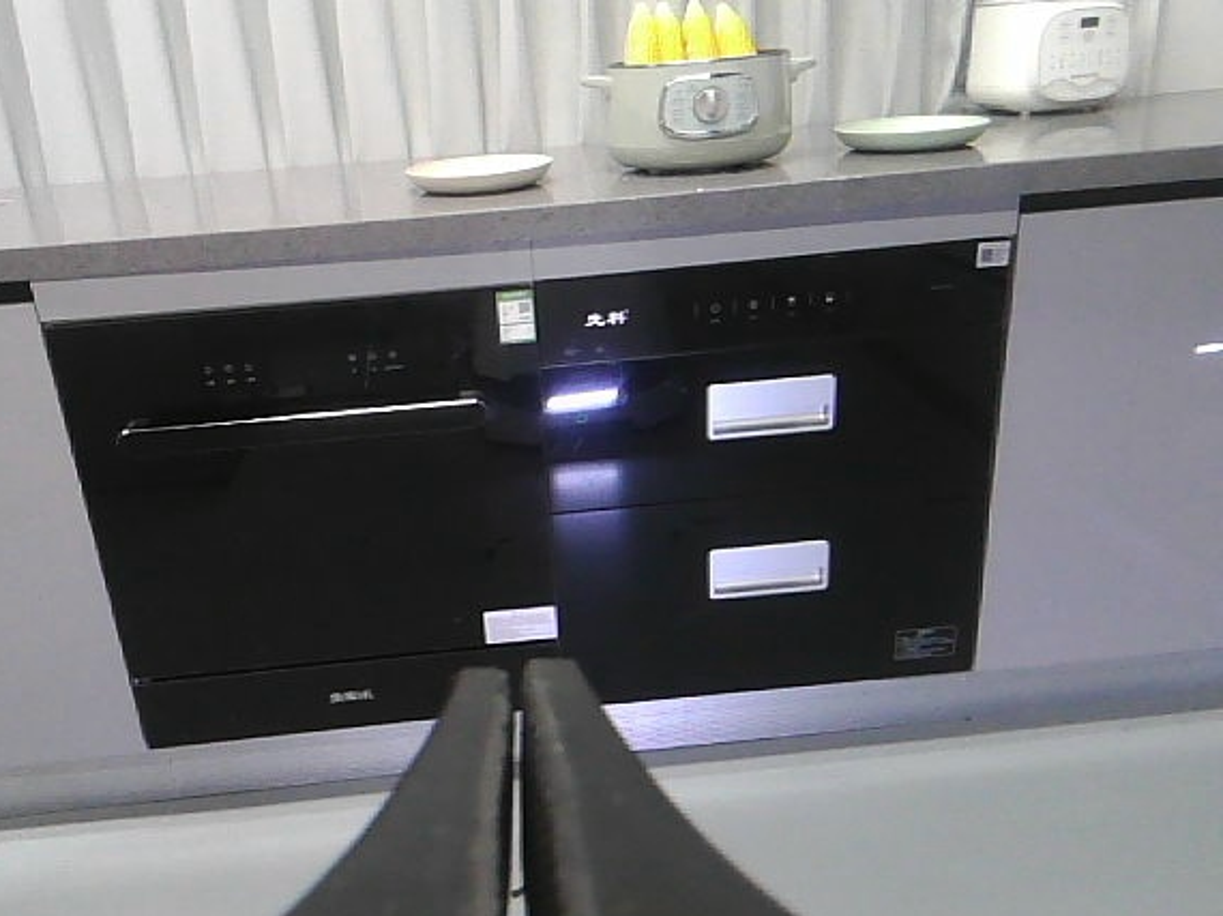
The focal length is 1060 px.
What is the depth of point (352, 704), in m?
1.479
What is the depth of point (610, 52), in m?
1.761
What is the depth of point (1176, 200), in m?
1.258
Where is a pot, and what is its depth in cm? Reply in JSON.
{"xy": [681, 116], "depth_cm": 129.5}
